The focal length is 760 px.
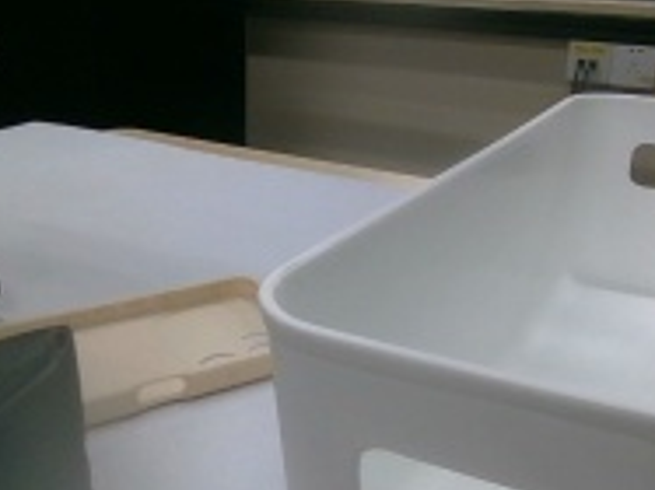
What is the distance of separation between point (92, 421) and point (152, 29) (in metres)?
1.434

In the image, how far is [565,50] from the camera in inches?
58.70

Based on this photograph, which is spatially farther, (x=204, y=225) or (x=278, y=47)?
(x=278, y=47)

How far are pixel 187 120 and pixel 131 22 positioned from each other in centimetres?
22.5

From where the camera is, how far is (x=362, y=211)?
491 mm

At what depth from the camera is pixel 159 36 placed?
158.8cm

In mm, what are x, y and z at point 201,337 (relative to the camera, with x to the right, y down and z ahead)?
(-54, 41, 333)

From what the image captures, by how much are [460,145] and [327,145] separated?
13.88 inches

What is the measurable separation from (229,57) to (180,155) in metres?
0.938

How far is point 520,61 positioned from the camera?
154.8cm

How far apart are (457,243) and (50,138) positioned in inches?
20.96

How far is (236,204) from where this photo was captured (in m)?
0.509

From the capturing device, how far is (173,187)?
0.549 metres

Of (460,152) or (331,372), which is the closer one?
(331,372)

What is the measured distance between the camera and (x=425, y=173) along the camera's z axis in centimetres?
175.2

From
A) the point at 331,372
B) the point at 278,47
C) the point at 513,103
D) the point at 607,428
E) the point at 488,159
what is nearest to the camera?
the point at 607,428

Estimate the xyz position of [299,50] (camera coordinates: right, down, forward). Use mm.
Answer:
(-60, -453, 1833)

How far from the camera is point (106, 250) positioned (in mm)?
439

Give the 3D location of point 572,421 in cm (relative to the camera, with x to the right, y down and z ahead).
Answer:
(3.7, 2.6, 11.0)

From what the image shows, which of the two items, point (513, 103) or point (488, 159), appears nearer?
point (488, 159)

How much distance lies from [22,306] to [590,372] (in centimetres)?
26.2

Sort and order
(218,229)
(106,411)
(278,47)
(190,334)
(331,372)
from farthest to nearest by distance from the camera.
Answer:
(278,47) → (218,229) → (190,334) → (106,411) → (331,372)

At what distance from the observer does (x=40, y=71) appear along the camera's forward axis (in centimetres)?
169.6
